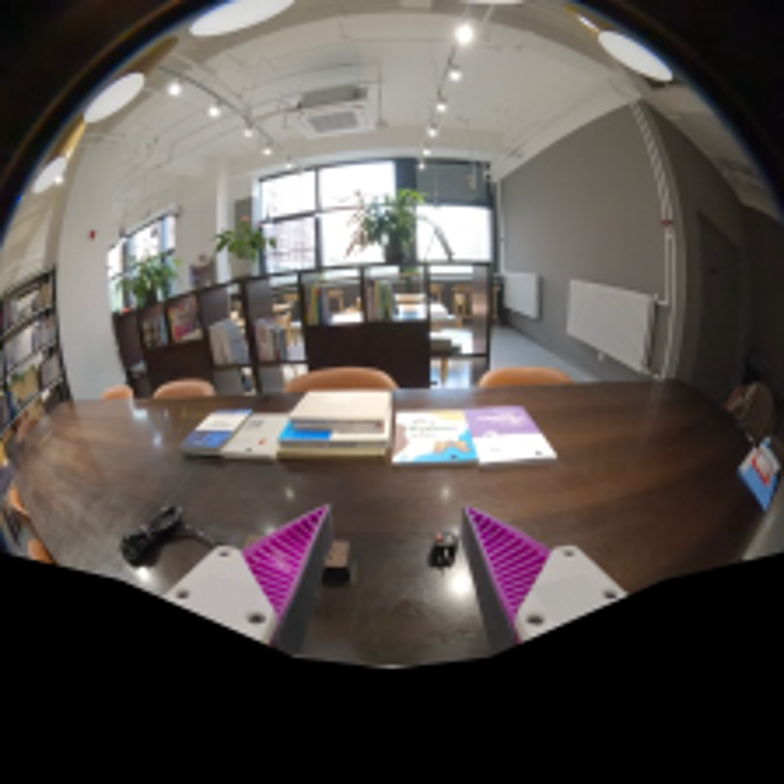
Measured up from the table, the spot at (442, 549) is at 2.8 cm.
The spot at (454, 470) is 0.0 cm above the table.
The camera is 42.9 cm above the table.
